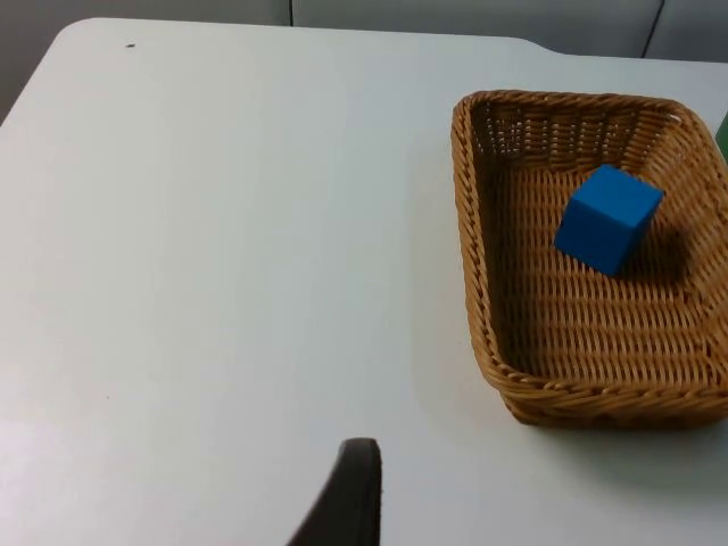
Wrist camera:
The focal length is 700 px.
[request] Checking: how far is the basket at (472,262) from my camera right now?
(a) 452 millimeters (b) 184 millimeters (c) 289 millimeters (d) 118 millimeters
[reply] a
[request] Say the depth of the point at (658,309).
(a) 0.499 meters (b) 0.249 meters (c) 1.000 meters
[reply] a
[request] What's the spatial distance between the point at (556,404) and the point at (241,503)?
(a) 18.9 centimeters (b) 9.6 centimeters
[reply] a
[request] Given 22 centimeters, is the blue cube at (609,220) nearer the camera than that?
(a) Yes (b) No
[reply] b
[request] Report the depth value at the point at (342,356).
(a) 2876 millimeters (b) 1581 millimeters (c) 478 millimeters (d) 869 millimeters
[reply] c
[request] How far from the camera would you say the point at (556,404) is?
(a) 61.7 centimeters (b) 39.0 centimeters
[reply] b
